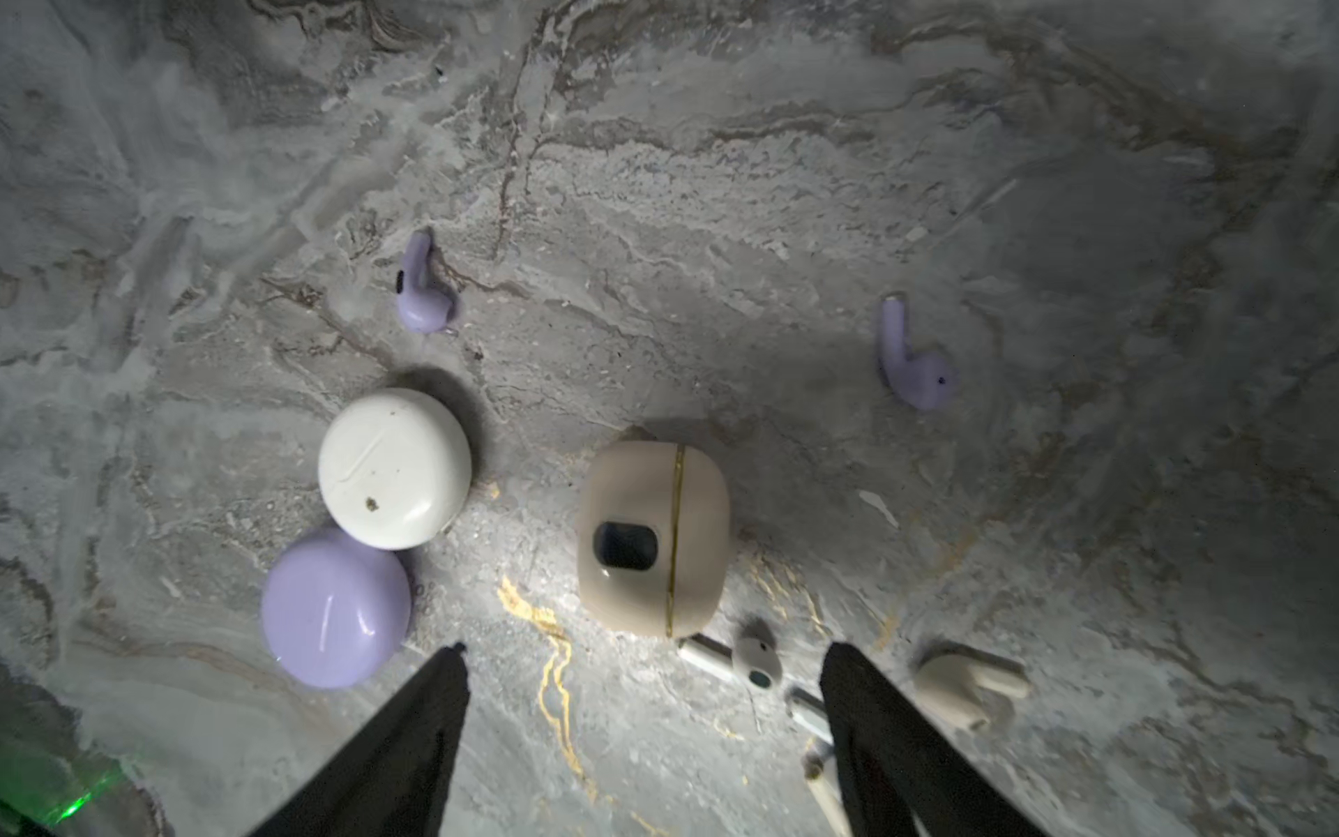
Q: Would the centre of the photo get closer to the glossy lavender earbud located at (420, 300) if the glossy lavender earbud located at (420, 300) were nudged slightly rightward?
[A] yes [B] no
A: A
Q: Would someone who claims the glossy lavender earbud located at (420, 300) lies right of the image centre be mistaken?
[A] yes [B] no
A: A
